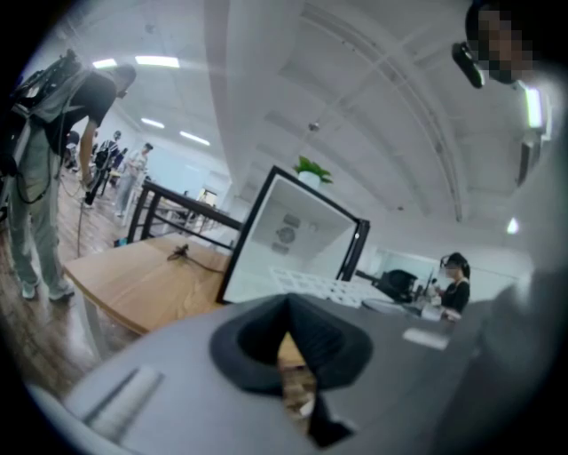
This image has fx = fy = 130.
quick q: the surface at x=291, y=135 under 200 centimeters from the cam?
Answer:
no
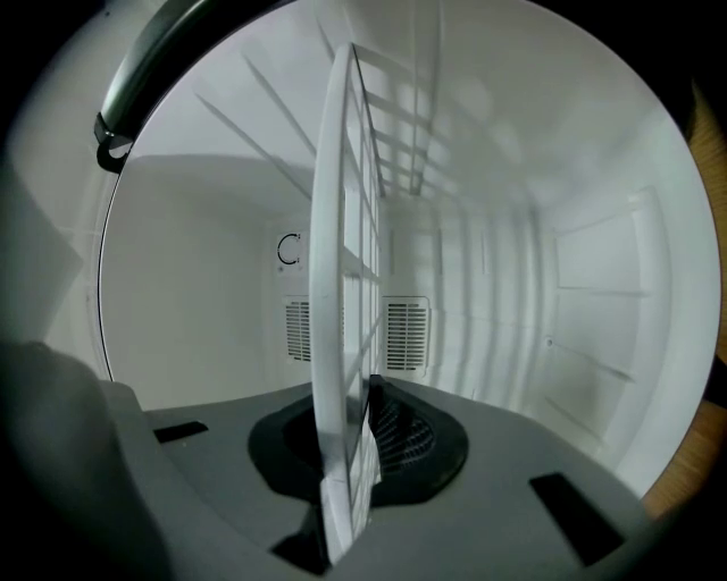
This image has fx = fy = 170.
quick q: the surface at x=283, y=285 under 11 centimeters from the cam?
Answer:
no
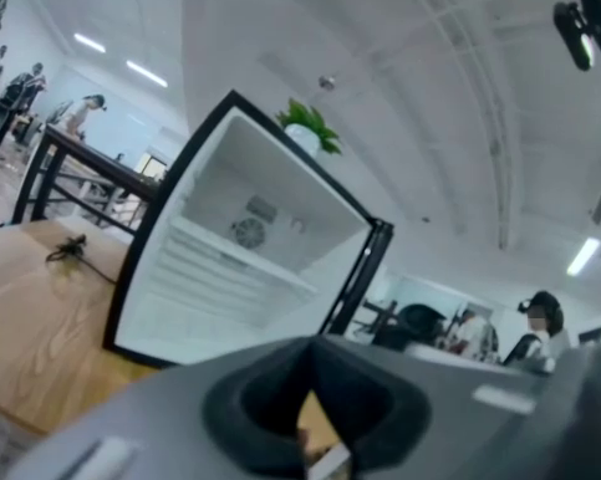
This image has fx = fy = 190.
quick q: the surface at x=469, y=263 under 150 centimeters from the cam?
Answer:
no
